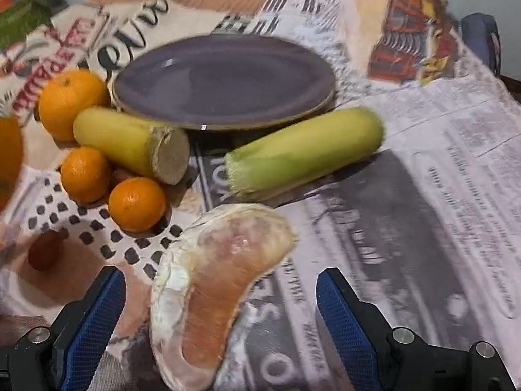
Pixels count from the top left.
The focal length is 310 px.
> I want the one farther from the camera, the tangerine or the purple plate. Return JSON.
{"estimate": "purple plate"}
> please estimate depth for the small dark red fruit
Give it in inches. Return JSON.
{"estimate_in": 6.6}
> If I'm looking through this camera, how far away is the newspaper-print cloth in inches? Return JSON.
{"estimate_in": 6.5}
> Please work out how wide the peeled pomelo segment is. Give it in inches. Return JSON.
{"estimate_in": 1.7}
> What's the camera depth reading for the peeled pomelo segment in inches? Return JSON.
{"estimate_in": 5.4}
